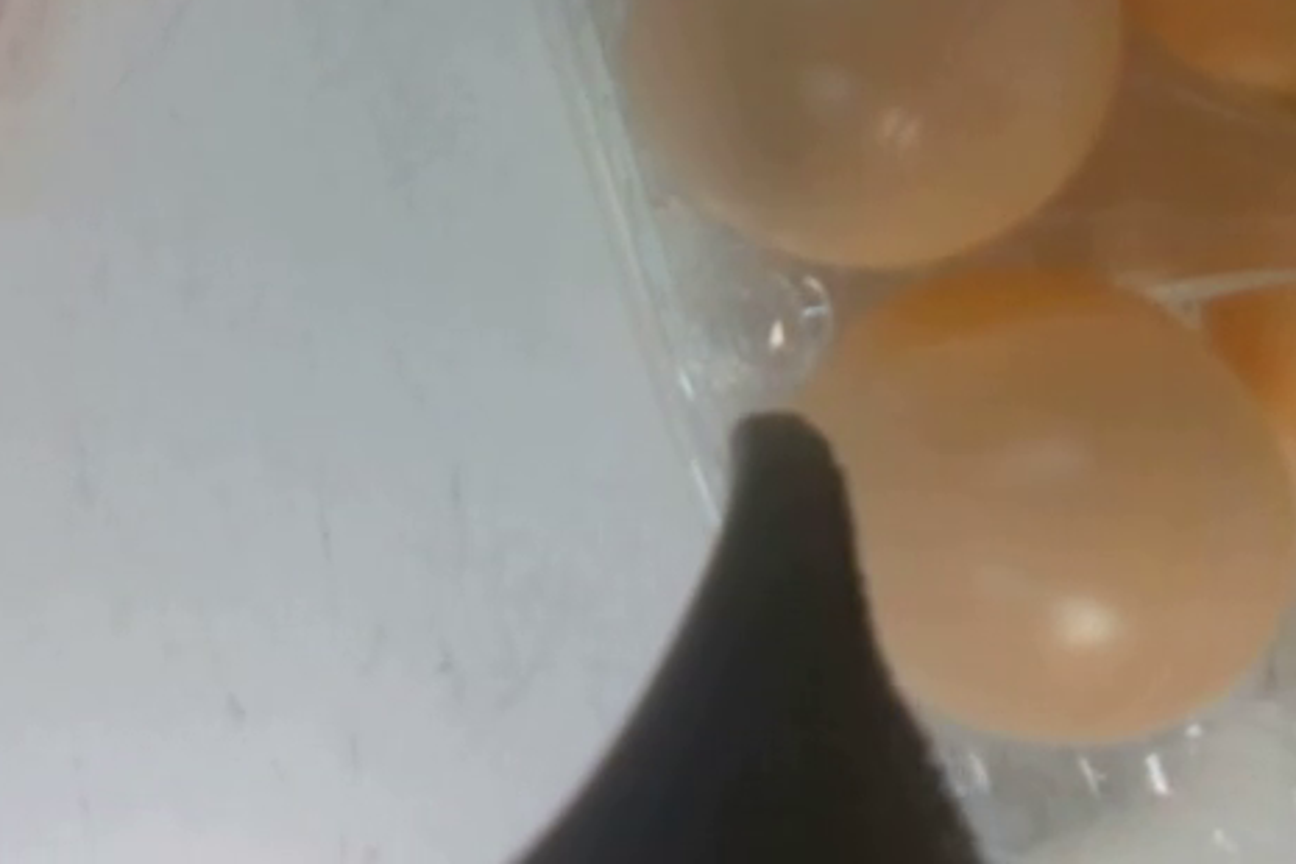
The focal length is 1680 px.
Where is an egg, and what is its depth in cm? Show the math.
Pixel: (1066, 503)
Endpoints: (980, 268), (1149, 734)
Apparent size = √((1149 - 980)² + (734 - 268)²) = 496 px
Physical size ≈ 4.4 cm
Distance from the camera = focal length × physical size / apparent size = 1680 × 4.4 / 496 = 14.9 cm
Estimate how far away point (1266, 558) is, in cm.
14.5
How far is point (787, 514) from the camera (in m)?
0.095
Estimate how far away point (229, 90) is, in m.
0.179
